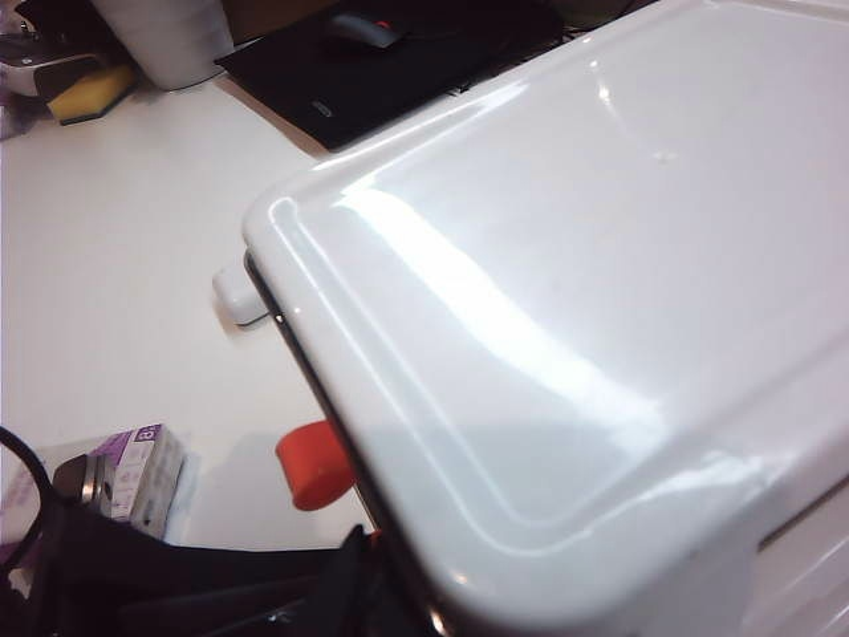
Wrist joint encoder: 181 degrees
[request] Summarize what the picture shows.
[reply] A close view of a shiny white box-like object on a white tabletop, with assorted items around it.
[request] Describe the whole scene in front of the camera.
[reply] A large, glossy white object with rounded corners fills the right side of the view, resting over a white surface. A red cylindrical piece and a small white knob-like piece stick out beside its edge, and dark gripper parts show at the bottom. A black mat, a yellow sponge, a white container and a purple and white box are around it.
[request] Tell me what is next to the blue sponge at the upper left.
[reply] The sponge is yellow, not blue; a white container is next to it.
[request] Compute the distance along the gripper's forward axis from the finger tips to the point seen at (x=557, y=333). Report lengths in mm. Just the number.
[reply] 22
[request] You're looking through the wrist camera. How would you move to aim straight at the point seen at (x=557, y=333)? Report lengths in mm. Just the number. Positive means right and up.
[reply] (+29, +27)
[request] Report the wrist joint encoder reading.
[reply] 181 degrees
